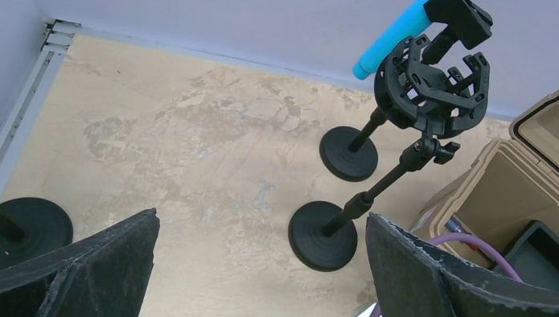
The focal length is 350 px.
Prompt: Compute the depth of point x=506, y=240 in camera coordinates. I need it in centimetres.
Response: about 55.9 centimetres

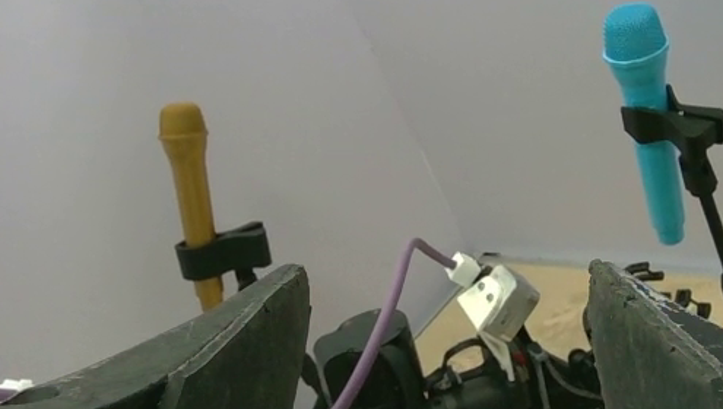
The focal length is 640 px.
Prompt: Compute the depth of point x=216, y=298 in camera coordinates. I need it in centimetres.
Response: about 74.0 centimetres

